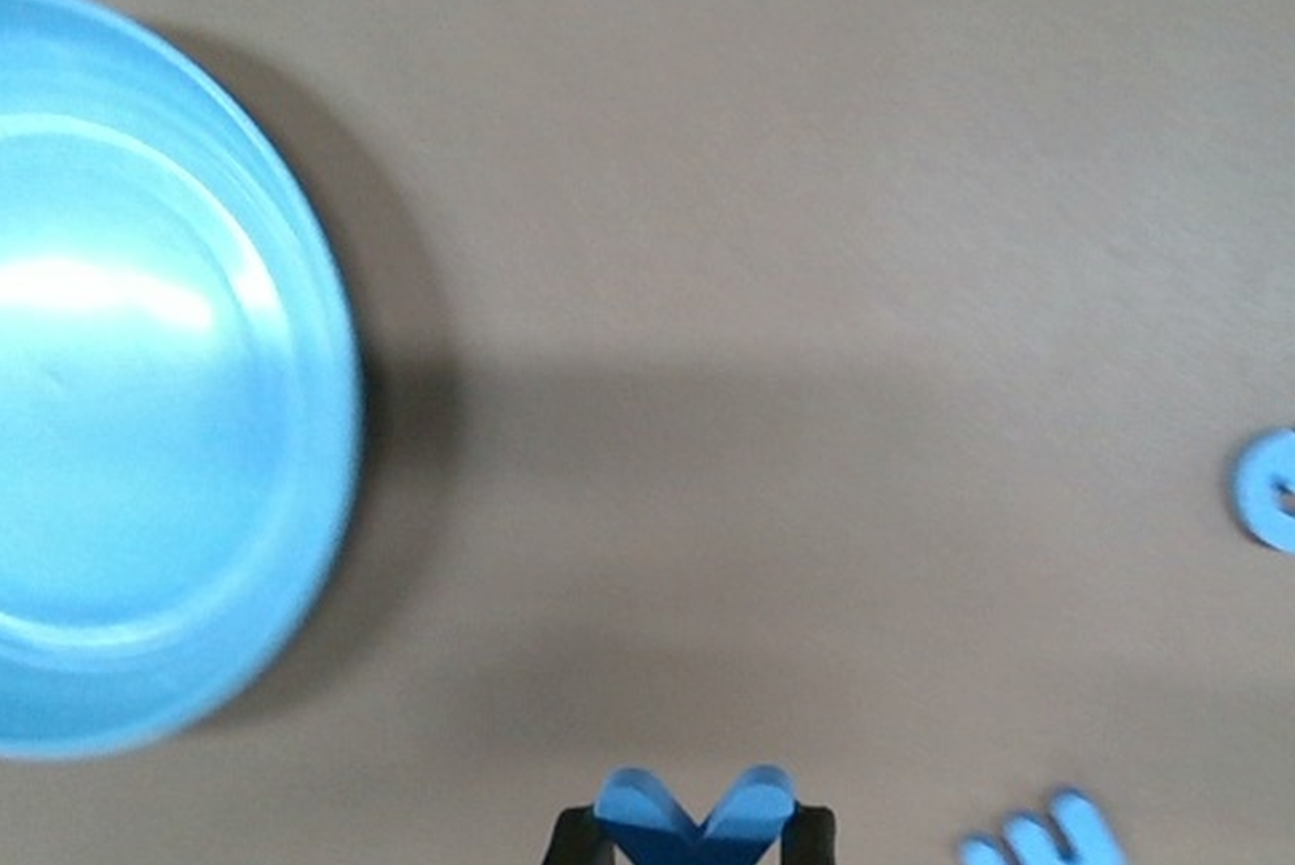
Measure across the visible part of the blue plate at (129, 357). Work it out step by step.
True span ≈ 18.1 cm
Edge pixels: (131, 22), (131, 745)
Apparent span = 745 - 22 = 723 px
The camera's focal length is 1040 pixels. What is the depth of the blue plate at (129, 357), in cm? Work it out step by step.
Depth = focal length · true span / apparent span = 1040 · 18.1 / 723 = 26.0 cm
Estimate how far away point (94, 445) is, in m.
0.285
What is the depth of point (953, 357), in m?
0.264
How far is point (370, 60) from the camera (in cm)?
26.9
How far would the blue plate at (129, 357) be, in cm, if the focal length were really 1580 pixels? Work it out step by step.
Depth = focal length · true span / apparent span = 1580 · 18.1 / 723 = 39.6 cm
